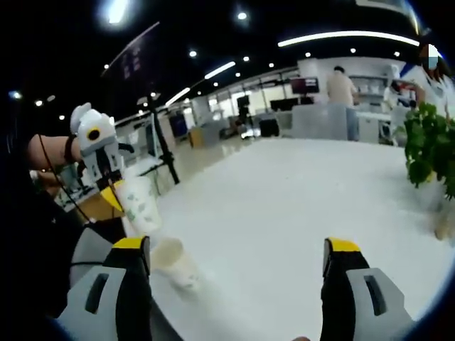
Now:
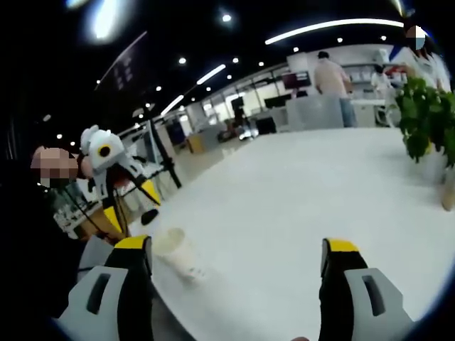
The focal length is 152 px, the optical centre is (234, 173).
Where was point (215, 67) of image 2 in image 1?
[224, 63]
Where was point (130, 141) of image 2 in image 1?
[132, 128]
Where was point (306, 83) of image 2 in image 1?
[314, 90]
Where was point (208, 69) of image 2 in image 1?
[218, 64]
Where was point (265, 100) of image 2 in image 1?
[271, 101]
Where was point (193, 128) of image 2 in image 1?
[196, 121]
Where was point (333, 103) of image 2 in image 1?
[339, 114]
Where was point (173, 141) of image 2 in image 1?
[175, 132]
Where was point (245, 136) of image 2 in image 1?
[247, 135]
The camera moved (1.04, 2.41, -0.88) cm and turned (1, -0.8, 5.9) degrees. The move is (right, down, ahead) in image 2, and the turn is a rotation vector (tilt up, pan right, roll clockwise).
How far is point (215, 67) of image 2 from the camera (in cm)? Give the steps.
In image 1: (224, 63)
Lens distortion: too large to triangulate
Estimated depth ≈ 383.3 cm
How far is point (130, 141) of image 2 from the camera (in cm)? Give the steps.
In image 1: (132, 128)
Lens distortion: too large to triangulate
Estimated depth ≈ 491.2 cm
